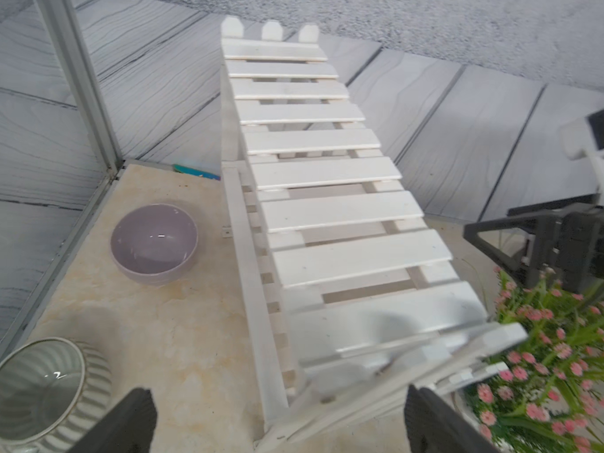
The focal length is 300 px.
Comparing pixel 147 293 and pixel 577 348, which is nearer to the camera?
pixel 577 348

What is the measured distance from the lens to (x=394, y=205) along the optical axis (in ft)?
0.629

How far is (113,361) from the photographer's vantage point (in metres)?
0.339

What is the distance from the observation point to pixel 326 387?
122 mm

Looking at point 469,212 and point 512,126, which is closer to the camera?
point 512,126

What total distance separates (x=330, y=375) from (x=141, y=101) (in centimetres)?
50.5

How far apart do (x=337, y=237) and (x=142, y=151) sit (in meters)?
0.500

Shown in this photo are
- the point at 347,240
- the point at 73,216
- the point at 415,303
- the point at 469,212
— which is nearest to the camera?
the point at 415,303

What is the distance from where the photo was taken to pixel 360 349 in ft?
0.440

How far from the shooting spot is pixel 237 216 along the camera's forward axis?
326mm

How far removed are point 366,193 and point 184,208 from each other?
0.375 metres

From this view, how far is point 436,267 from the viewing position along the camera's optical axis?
174 millimetres

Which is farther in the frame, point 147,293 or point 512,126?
point 512,126

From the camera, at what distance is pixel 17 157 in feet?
1.131

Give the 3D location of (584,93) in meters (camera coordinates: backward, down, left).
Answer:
(-0.465, -0.177, -0.396)

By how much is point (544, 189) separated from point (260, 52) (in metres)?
0.582

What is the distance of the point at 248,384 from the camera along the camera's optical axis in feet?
1.187

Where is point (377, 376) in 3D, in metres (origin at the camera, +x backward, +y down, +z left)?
(-0.134, 0.061, -0.032)

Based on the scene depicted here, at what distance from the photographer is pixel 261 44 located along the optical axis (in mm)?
275

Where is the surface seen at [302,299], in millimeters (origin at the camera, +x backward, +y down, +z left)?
(-142, 33, 1)

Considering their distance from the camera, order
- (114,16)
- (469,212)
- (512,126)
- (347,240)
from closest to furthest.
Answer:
(347,240), (114,16), (512,126), (469,212)

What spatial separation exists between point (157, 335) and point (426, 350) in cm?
34.9

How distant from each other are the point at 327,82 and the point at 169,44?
0.283 m
